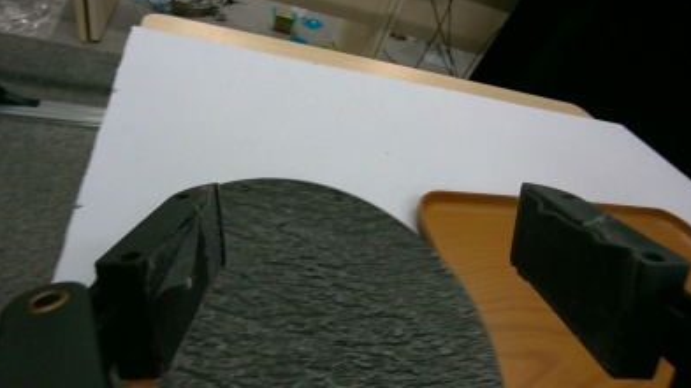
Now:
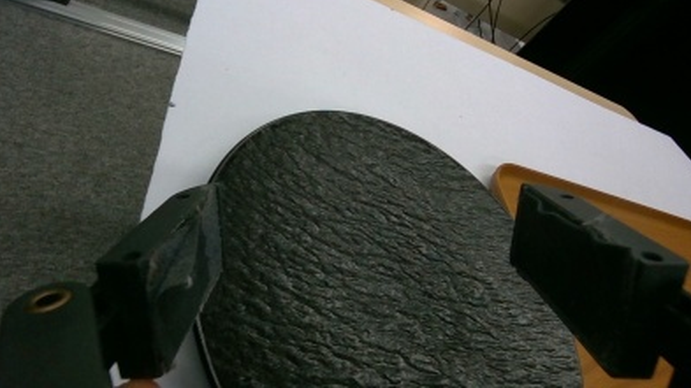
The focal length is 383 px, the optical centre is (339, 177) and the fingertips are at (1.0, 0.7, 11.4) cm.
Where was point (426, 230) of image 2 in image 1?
[341, 278]
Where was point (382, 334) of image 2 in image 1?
out of view
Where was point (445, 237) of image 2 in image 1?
[363, 281]
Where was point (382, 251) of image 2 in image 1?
[292, 309]
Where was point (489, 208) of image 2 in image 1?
[407, 242]
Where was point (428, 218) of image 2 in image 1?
[344, 265]
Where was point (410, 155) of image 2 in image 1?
[321, 206]
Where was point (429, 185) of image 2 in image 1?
[344, 231]
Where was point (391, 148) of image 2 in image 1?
[300, 203]
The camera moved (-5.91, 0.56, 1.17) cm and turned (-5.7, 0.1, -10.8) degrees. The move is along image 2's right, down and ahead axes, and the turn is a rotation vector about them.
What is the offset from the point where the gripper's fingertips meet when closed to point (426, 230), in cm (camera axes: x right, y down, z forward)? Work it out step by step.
In image 1: (341, 278)
Lens distortion: small
Corrected for the turn = (341, 278) rotated by (5.7, -0.1, 10.8) degrees = (325, 237)
Parallax in x = 325 − 426 = -101 px
Pixels from centre = 325 − 339 = -14 px
Depth = (focal length × move right − pixels from centre × move ahead) ÷ parallax = (383 × (-5.91) − (-14) × 1.17) ÷ (-101) = (-2263.53 − (-16.38)) ÷ (-101) = -2247.15 ÷ (-101) = 22.2 cm
Right of the camera = (x − centre x) × depth ÷ focal length = (426 − 339) × 22.2 ÷ 383 = 5.0 cm
Down from the camera = (y − centre y) × depth ÷ focal length = (230 − 177) × 22.2 ÷ 383 = 3.1 cm
From the fingertips = (right, down, depth) − fingertips = (5.0, 3.1, 22.2) − (1.0, 0.7, 11.4) = (4.0, 2.4, 10.8) cm
Between the fingers? no
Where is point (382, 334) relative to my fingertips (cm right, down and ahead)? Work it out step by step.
In image 1: out of view, so can't triangulate
Depth by eye ≈ 17.4 cm
Right of the camera = (x − centre x) × depth ÷ focal length = (382 − 339) × 17.4 ÷ 383 = 2.0 cm
Down from the camera = (y − centre y) × depth ÷ focal length = (334 − 177) × 17.4 ÷ 383 = 7.1 cm
From the fingertips = (right, down, depth) − fingertips = (2.0, 7.1, 17.4) − (1.0, 0.7, 11.4) = (1.0, 6.4, 6.0) cm
Between the fingers? no
